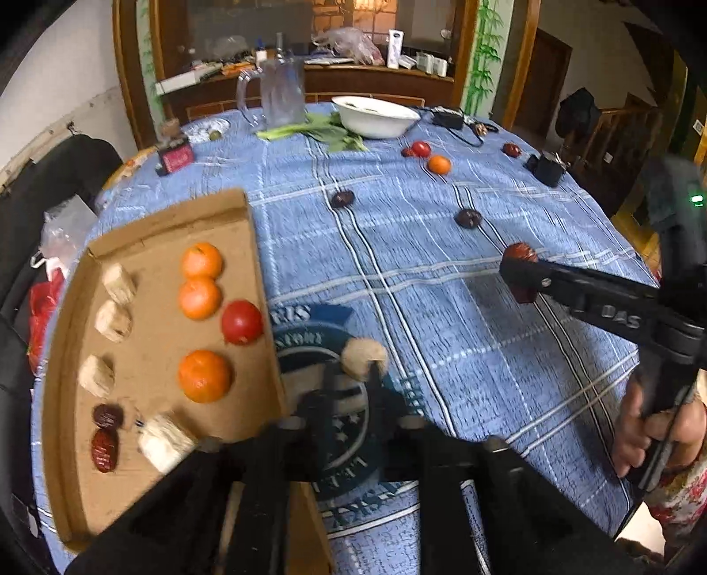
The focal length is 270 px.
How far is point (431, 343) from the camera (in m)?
0.188
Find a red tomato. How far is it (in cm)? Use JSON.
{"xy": [420, 148], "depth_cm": 35.7}
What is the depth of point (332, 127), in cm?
38.6
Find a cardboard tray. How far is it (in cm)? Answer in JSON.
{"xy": [170, 228], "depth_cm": 22.9}
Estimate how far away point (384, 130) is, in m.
0.377
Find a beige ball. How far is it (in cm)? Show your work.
Pixel: (359, 352)
Edges: (364, 338), (364, 381)
Size in pixels = 381 - 338 = 43 px
True size ≈ 2.7 cm
Depth = focal length × true size / size in pixels = 270 × 2.7 / 43 = 17.0 cm
